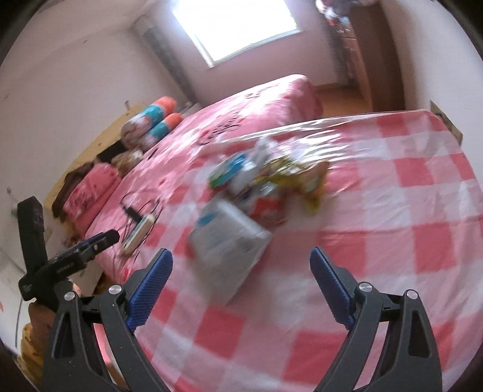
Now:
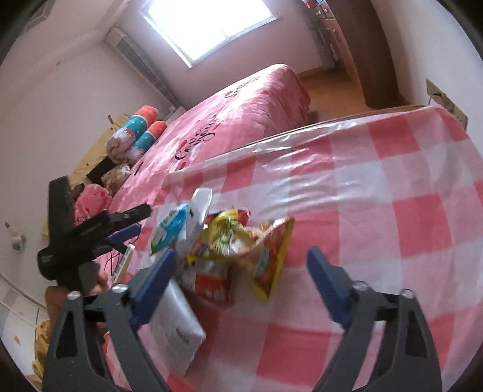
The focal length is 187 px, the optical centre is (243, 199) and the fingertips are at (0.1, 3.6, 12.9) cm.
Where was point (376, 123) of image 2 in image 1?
[382, 117]
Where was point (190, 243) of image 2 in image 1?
[255, 171]
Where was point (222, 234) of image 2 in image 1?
[282, 166]
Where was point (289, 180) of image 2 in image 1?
[321, 146]
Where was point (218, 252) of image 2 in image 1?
[283, 173]
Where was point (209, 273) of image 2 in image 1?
[266, 197]
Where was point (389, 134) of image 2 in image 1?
[390, 125]
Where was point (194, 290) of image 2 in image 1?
[252, 212]
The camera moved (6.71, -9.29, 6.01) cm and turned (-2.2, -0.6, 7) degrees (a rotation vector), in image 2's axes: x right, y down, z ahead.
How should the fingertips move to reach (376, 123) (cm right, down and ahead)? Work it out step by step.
Same point in image 1: (382, 117)
Lens distortion: too large to triangulate
Depth ~ 17.5 cm
Right of the camera ~ 16.8 cm
Down from the camera ~ -9.6 cm
From the fingertips = (right, down, depth) - fingertips = (16.8, -9.6, 17.5) - (0.1, 3.6, 12.9) = (16.7, -13.2, 4.6) cm
Between the fingers? no
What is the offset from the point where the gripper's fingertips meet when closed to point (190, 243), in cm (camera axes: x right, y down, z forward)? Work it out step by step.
Same point in image 1: (255, 171)
Lens distortion: small
With the camera's turn undone = (255, 171) rotated by (2.2, 0.6, -7) degrees = (253, 162)
Parallax in y = 162 - 243 = -81 px
Pixels from centre = 162 - 199 = -37 px
Depth = (focal length * move down - pixels from centre * move ahead) / parallax = (187 * (-9.29) - (-37) * 6.01) / (-81) = (-1737.23 - (-222.37)) / (-81) = -1514.86 / (-81) = 18.7 cm
Right of the camera ~ -5.6 cm
Down from the camera ~ 4.6 cm
From the fingertips = (right, down, depth) - fingertips = (-5.6, 4.6, 18.7) - (0.1, 3.6, 12.9) = (-5.7, 1.0, 5.8) cm
Between the fingers? no
